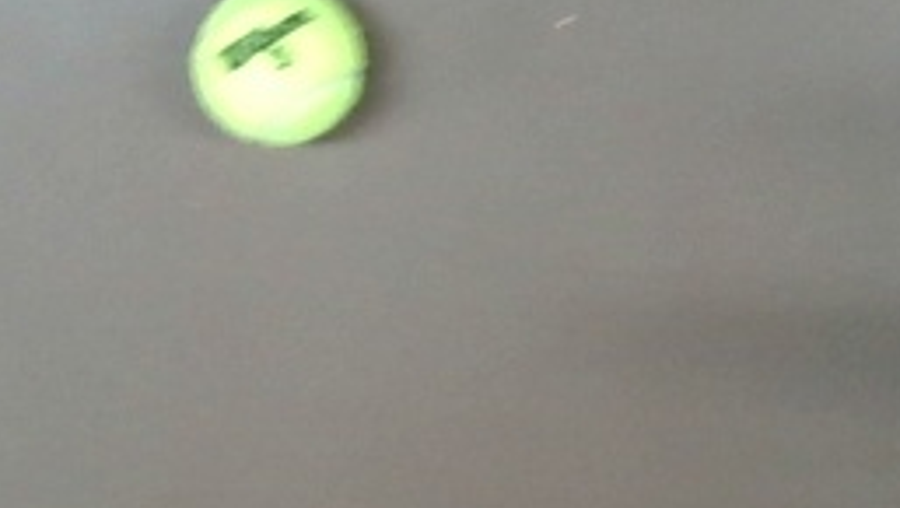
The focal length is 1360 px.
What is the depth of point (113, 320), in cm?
62.7
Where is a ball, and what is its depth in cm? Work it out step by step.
Location: (274, 64)
Edge pixels: (190, 63), (365, 63)
Size in the image = 365 − 190 = 175 px
Physical size ≈ 7.2 cm
Distance from the camera = focal length × physical size ÷ size in the image = 1360 × 7.2 ÷ 175 = 56.0 cm
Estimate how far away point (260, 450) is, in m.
0.633
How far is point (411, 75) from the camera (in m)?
0.601
